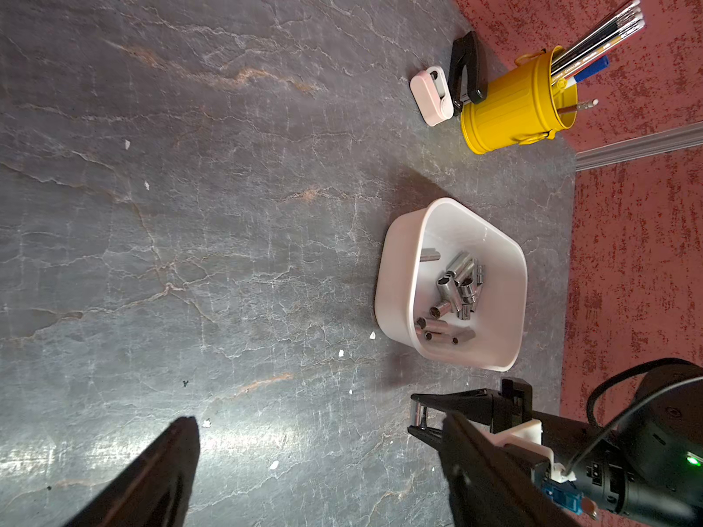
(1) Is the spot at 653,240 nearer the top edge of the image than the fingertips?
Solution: yes
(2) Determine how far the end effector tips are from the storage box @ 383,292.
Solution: about 243 mm
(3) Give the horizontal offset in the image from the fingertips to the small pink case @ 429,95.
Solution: 142 mm to the right
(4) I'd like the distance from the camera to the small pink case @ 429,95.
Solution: about 375 mm
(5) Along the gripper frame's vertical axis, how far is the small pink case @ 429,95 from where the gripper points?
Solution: 95 mm up
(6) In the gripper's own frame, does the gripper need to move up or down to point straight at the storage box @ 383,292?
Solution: down
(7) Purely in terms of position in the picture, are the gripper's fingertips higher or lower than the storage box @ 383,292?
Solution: lower
